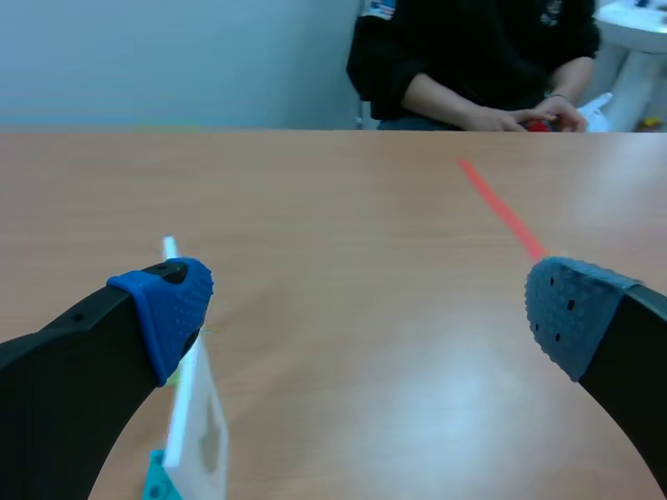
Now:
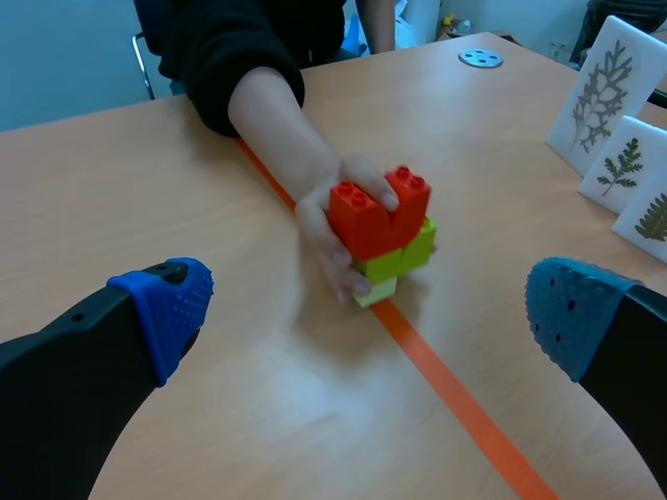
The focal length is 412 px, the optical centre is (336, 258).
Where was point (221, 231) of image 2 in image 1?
[448, 258]
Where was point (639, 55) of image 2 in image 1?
out of view
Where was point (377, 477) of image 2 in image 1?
out of view
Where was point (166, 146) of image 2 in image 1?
[396, 172]
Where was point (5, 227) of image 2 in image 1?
[263, 204]
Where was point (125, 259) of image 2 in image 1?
[361, 258]
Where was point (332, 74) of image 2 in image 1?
[553, 144]
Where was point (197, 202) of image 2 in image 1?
[425, 226]
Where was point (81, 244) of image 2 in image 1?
[323, 234]
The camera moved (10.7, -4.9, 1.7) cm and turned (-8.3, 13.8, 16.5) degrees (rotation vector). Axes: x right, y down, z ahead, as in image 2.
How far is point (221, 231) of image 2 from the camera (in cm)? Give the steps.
Match in image 1: (448, 258)
Lens distortion: small
Without the rotation = (448, 258) rotated by (8.3, -13.8, -16.5) degrees = (335, 182)
Shift in x = 335 - 221 = 114 px
Pixels from centre = 335 - 336 = -1 px
Depth = (focal length × move right - pixels from centre × move ahead) / shift = (412 × 10.7 - (-1) × 1.7) / 114 = (4408.4 - (-1.7)) / 114 = 4410.1 / 114 = 38.7 cm
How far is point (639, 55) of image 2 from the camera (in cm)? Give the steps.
Match in image 1: out of view, so can't triangulate
Depth by eye ≈ 39.9 cm
